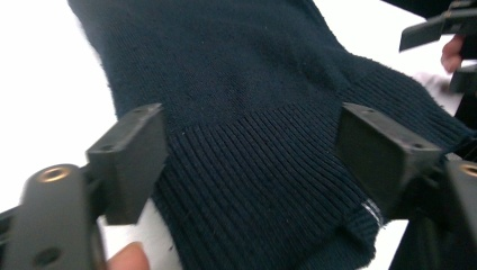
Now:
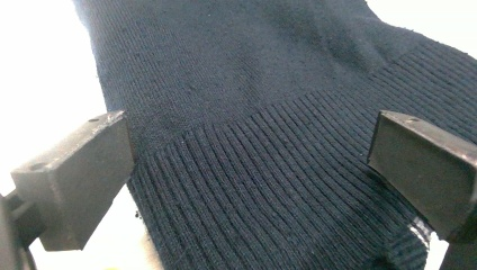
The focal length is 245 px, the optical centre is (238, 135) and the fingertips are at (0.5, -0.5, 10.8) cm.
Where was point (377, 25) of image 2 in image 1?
[342, 54]
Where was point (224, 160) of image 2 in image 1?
[217, 149]
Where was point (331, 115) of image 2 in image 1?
[304, 122]
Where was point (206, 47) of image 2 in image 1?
[200, 67]
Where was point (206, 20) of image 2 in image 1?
[200, 46]
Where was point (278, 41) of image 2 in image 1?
[261, 64]
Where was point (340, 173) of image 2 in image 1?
[310, 166]
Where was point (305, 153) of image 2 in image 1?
[282, 150]
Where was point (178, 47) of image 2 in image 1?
[178, 65]
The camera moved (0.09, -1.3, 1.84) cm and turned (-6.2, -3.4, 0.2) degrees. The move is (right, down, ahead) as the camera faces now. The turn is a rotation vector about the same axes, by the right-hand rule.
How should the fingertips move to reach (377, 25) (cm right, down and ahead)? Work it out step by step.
In image 1: (342, 54)
Lens distortion: small, but the parallax is too slight for a reliable depth
Depth ~ 18.0 cm
Right of the camera = (x - centre x) * depth / focal length = (377 - 238) * 18.0 / 245 = 10.2 cm
Down from the camera = (y - centre y) * depth / focal length = (25 - 135) * 18.0 / 245 = -8.1 cm
From the fingertips = (right, down, depth) - fingertips = (10.2, -8.1, 18.0) - (0.5, -0.5, 10.8) = (9.7, -7.6, 7.2) cm
If I closed now, would that point be between the fingertips? no
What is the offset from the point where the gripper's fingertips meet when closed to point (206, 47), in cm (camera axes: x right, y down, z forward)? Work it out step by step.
In image 1: (200, 67)
Lens distortion: small
With the camera's turn undone = (200, 67) rotated by (6.2, 3.4, -0.2) degrees = (213, 38)
Parallax in y = 38 - 47 = -9 px, too small to triangulate
Depth ~ 16.3 cm
Right of the camera = (x - centre x) * depth / focal length = (206 - 238) * 16.3 / 245 = -2.1 cm
Down from the camera = (y - centre y) * depth / focal length = (47 - 135) * 16.3 / 245 = -5.9 cm
From the fingertips = (right, down, depth) - fingertips = (-2.1, -5.9, 16.3) - (0.5, -0.5, 10.8) = (-2.6, -5.4, 5.5) cm
If I closed now, would that point be between the fingertips? no
